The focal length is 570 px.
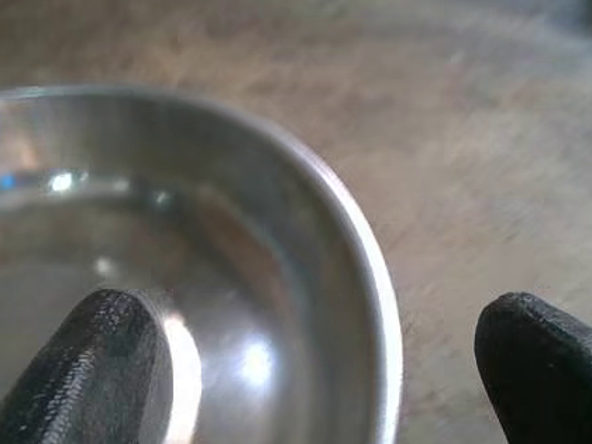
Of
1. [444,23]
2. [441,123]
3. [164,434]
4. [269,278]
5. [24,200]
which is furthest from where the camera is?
[444,23]

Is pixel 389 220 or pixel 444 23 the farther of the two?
pixel 444 23

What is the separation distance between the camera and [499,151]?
0.666 ft

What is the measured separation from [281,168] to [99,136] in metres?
0.063

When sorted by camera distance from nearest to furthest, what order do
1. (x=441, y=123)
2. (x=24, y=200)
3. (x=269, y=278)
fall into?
(x=269, y=278), (x=24, y=200), (x=441, y=123)

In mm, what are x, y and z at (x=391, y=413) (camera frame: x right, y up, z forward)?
(18, -35, 104)

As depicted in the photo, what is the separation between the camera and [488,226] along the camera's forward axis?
0.584ft

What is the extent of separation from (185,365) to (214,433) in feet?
0.067

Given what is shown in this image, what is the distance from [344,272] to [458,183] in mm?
81

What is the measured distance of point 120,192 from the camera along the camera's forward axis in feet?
0.588

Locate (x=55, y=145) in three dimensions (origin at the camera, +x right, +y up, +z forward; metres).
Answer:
(-0.075, 0.024, 0.175)

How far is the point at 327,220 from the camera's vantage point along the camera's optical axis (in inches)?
5.33

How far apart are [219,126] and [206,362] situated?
6.6cm

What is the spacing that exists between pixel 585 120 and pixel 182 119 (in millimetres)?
145

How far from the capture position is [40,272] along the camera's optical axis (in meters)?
0.167

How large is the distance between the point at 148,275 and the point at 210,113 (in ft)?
0.164

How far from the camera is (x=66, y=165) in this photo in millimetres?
178

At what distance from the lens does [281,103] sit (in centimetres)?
22.9

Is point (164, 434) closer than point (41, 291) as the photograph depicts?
Yes

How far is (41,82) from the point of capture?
24.7 cm

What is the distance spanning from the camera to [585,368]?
74mm

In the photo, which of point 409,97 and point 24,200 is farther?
point 409,97

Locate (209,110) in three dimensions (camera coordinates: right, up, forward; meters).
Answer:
(-0.025, 0.032, 0.165)
